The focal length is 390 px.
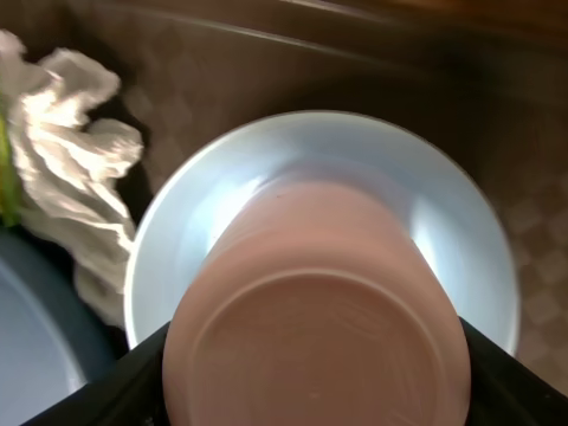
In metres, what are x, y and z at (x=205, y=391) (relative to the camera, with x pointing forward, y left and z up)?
(0.070, 0.014, -0.032)

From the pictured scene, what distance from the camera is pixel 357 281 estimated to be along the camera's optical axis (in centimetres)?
6.5

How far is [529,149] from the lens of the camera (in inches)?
5.92

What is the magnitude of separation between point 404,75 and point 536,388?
0.126m

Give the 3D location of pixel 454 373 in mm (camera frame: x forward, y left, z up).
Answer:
(67, -31, -29)

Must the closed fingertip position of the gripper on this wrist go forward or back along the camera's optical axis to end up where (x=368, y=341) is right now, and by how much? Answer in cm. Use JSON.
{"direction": "back", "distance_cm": 2.9}

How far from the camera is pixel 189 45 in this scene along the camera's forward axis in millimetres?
161

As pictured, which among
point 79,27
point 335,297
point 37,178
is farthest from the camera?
point 79,27

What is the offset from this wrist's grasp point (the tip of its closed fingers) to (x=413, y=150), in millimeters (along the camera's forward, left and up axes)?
(20, -35, 53)

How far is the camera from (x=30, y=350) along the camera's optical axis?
179mm

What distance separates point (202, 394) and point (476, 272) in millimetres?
98

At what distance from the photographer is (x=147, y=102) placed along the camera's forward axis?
0.165m

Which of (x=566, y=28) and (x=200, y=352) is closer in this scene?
(x=200, y=352)

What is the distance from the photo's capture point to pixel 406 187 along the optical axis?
0.126 metres

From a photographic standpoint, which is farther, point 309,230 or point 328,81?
point 328,81

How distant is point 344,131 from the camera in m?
0.118

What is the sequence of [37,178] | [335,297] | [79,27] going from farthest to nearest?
[79,27] > [37,178] > [335,297]

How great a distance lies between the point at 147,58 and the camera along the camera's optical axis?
0.164 meters

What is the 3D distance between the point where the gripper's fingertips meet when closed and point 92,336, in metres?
0.090

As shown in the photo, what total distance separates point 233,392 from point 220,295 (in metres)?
0.018

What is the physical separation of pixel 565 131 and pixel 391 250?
127 millimetres

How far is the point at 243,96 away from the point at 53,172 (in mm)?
77

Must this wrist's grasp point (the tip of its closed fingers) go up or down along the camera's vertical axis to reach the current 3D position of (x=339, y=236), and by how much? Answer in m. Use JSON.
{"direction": "up", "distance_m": 0.030}

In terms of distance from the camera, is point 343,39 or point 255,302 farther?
point 343,39

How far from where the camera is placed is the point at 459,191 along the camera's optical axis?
4.56 inches

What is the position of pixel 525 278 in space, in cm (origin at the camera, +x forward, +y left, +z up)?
(15.5, -10.1, -2.7)
